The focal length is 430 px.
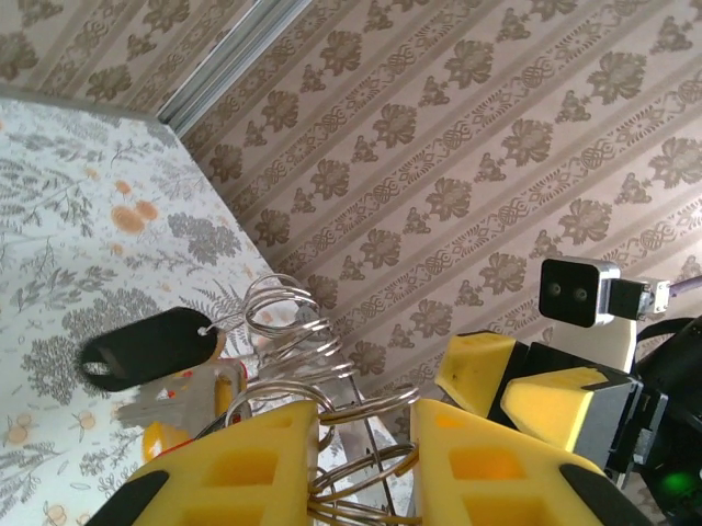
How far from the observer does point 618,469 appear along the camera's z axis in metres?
0.229

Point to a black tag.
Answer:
(148, 345)

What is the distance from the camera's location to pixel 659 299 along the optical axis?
0.265 meters

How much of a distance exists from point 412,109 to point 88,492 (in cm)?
59.7

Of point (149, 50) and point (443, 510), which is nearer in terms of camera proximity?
point (443, 510)

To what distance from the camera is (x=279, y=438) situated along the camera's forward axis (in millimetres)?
73

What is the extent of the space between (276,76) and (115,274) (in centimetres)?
42.5

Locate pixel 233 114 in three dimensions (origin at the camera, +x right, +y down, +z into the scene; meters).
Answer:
(-0.209, -0.257, 0.733)

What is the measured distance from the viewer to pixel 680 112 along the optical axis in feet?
1.816

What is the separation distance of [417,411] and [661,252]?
65.7cm

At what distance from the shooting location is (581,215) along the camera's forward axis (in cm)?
61.0

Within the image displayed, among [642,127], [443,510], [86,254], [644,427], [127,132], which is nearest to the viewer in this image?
[443,510]

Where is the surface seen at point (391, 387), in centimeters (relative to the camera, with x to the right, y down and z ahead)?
(6.3, 21.4, 73.9)

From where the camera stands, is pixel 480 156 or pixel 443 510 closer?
pixel 443 510

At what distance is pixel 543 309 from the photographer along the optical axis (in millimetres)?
287

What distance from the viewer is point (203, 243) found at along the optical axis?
23.48 inches

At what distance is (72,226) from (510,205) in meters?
0.561

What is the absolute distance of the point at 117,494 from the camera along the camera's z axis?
5.9cm
